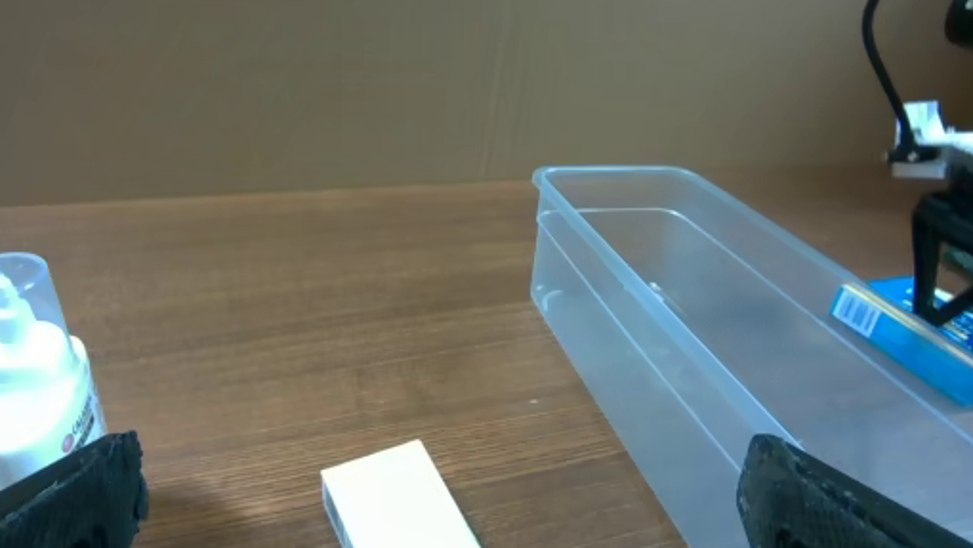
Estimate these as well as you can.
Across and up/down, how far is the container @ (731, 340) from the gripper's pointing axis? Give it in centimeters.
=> 19.8cm right and 17.5cm down
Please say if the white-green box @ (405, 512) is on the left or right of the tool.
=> Left
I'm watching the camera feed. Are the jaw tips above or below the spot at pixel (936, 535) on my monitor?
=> Above
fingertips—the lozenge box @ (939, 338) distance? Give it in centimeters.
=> 30.7cm
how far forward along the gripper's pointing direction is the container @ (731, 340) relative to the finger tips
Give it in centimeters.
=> 28.6cm
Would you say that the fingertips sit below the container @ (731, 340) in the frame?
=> Yes
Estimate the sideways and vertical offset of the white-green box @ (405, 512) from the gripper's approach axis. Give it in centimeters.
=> 1.7cm left and 15.0cm down
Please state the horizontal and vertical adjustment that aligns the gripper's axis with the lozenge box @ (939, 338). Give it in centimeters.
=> 23.6cm right and 9.6cm down
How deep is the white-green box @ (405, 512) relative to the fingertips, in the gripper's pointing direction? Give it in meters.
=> 0.120m
